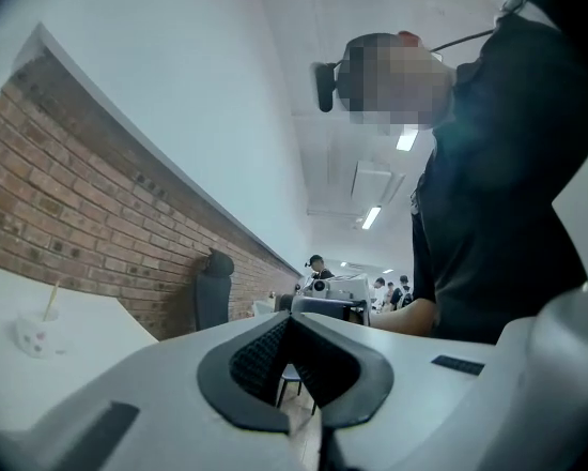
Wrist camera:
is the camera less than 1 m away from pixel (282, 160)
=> no
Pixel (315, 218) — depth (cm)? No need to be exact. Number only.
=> 437
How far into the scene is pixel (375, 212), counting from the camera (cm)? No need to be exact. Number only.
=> 308
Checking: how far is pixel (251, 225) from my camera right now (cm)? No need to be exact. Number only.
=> 138
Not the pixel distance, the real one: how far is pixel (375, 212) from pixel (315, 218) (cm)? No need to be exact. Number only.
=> 167
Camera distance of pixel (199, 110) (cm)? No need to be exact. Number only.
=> 62
